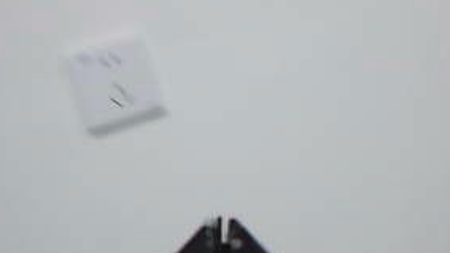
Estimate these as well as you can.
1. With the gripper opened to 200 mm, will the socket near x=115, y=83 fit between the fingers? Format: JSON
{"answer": true}
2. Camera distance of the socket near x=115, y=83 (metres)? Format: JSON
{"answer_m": 0.763}
